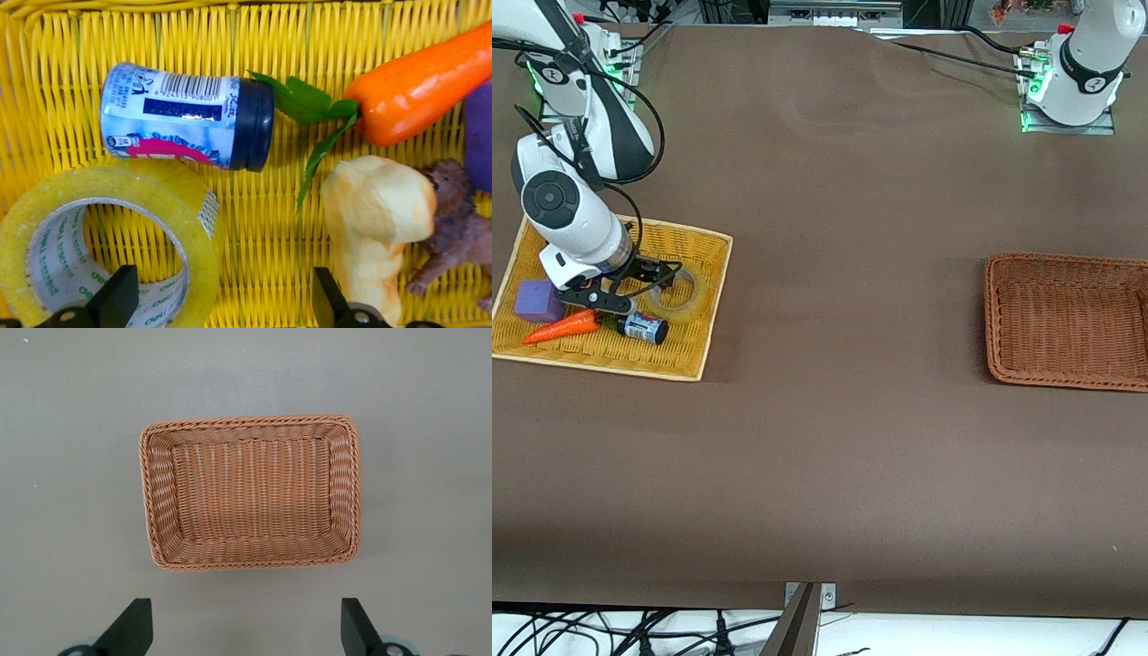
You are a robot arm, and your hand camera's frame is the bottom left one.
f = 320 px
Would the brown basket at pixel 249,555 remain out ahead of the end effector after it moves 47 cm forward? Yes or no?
No

